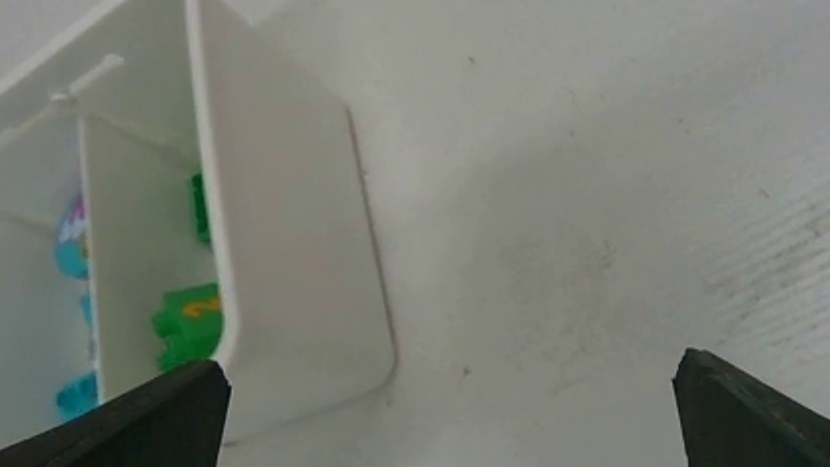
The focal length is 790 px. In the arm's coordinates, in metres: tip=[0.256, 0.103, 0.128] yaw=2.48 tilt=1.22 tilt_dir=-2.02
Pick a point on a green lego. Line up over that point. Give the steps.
Green lego: at (190, 320)
Going straight down, the gripper lands at: (647, 420)
Offset right in the picture ≈ -0.128 m
Offset up in the picture ≈ 0.034 m
Picture right, in the arm's axes = (cos(yaw), sin(yaw)) = (cos(2.48), sin(2.48)) = (-0.789, 0.614)
Picture up, in the arm's axes = (-sin(yaw), cos(yaw)) = (-0.614, -0.789)
Move = offset right × picture right + offset up × picture up = -0.128 × (-0.789, 0.614) + 0.034 × (-0.614, -0.789) = (0.080, -0.105) m
Target = tip + move = (0.256, 0.103) + (0.080, -0.105) = (0.336, -0.002) m
Distance to move = √(0.080² + (-0.105)²) = 0.132 m
Already lined up (within 0.02 m)? 0.132 ≥ 0.02, so no
